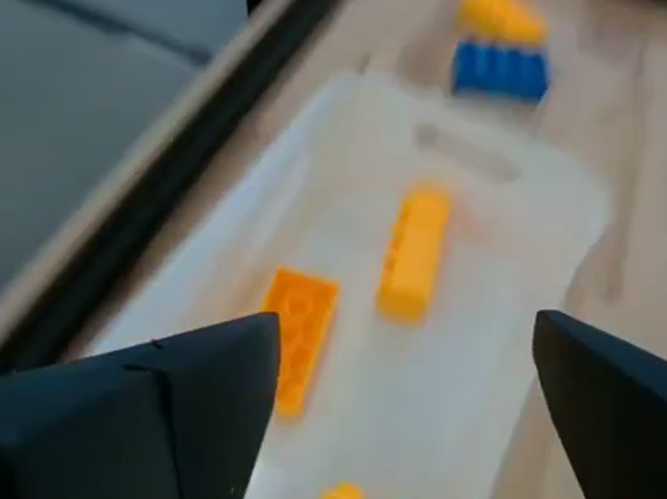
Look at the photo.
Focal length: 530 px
> In the actual world, the blue block near (503,70) is how far from the white tray near (400,432)?
25.5 cm
> Give me the longest visible dimension of the yellow block near (405,291).
7.3 cm
> How much jaw opening does the yellow block near (405,291) require?
2.6 cm
> I'd like the real length of the blue block near (503,70), please.
6.6 cm
